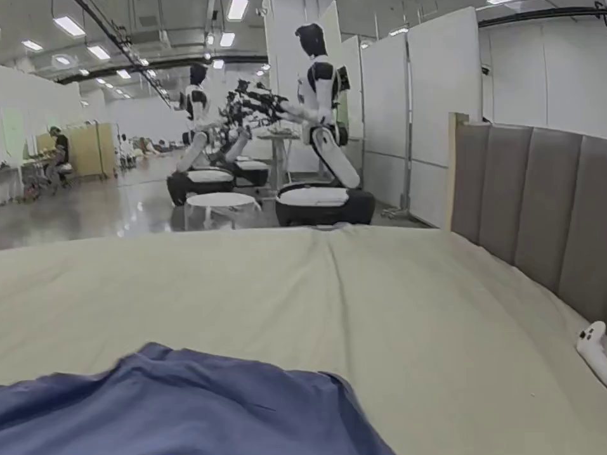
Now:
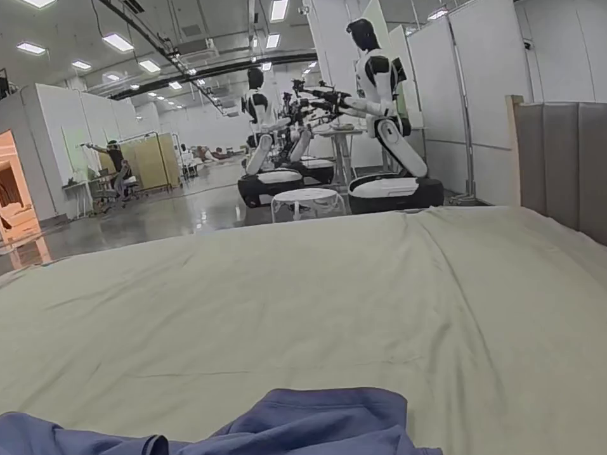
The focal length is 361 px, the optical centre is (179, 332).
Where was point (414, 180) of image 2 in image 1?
[344, 191]
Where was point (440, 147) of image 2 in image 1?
[378, 160]
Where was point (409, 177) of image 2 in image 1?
[340, 187]
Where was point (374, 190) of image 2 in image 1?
[302, 198]
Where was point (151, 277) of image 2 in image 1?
[15, 293]
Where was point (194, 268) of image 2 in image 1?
[61, 285]
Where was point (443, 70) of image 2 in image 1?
[392, 84]
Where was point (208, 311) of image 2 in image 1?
[44, 347]
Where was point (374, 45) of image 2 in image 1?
[321, 52]
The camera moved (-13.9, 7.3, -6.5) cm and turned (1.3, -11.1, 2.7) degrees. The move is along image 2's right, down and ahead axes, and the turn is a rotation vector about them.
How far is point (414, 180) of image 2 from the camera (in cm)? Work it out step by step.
Match in image 1: (344, 191)
Lens distortion: too large to triangulate
Depth ≈ 205.6 cm
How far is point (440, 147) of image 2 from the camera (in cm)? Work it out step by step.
Match in image 1: (378, 160)
Lens distortion: too large to triangulate
Depth ≈ 282.8 cm
